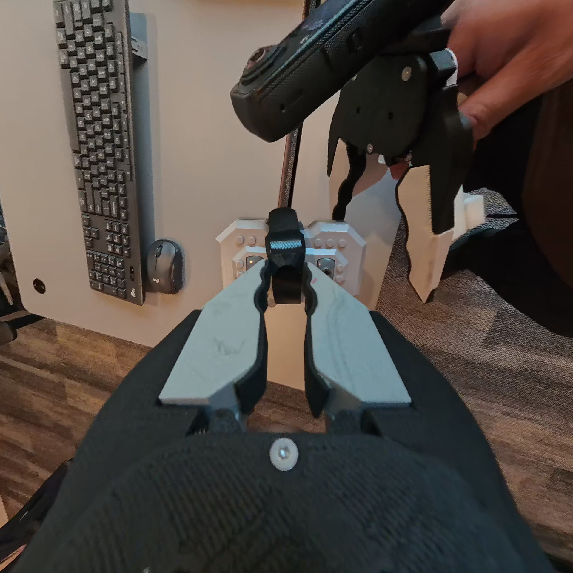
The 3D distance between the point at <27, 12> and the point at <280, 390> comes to 148.4cm.
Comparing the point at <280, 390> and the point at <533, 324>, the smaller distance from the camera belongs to the point at <533, 324>.
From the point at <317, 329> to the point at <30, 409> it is 311.5cm.
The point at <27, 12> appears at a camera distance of 37.0cm.
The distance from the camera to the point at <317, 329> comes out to 8.6cm.
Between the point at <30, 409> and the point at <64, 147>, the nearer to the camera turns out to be the point at <64, 147>.
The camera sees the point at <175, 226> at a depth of 41.6cm.
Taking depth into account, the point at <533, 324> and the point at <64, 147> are 157.3cm apart.
